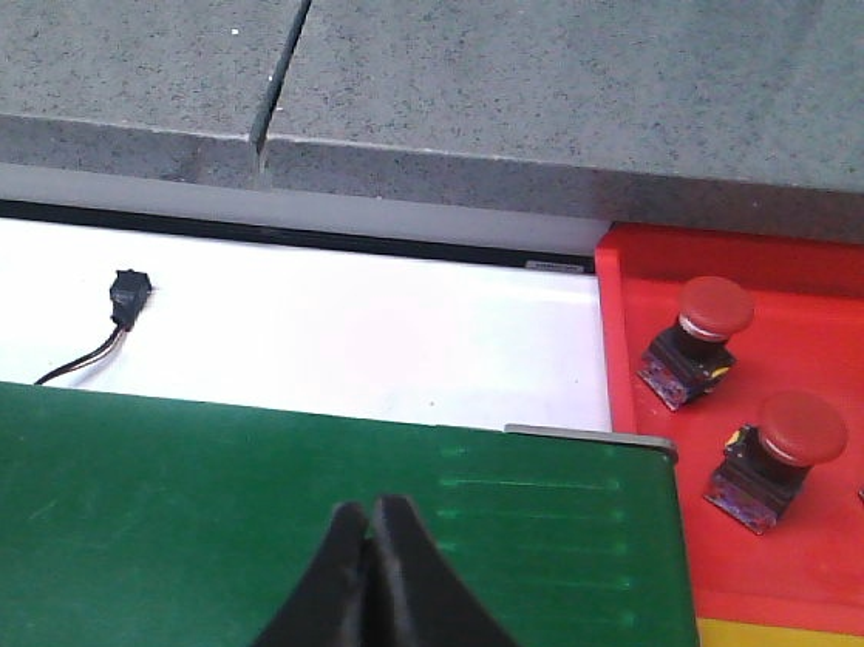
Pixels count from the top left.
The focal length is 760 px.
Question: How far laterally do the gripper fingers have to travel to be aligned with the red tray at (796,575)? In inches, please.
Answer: Right by 8.3 in.

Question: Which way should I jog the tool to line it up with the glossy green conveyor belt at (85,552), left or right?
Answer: Left.

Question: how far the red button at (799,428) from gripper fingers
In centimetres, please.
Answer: 30.1 cm.

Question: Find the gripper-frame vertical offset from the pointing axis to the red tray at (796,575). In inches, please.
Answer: Down by 6.6 in.

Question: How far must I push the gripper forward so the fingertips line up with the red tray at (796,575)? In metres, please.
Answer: 0.224 m.

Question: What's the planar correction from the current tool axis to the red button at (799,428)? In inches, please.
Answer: Right by 7.6 in, down by 3.3 in.

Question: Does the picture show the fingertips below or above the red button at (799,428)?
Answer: Below.

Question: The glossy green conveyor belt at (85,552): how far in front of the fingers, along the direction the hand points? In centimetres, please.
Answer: 16.9 cm.

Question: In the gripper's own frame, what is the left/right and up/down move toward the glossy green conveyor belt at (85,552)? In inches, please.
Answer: Left by 4.7 in, down by 4.6 in.

